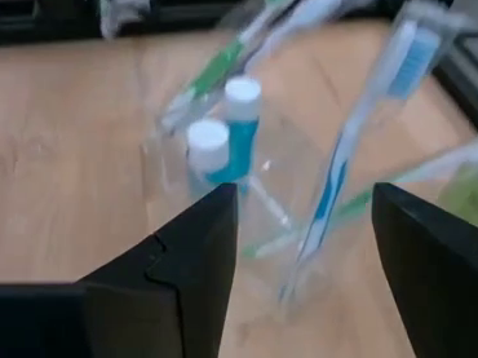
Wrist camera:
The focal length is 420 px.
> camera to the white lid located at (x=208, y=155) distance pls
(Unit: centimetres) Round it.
Somewhere near 23 centimetres.
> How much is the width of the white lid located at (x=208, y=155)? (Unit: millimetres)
I'd estimate 22 millimetres.
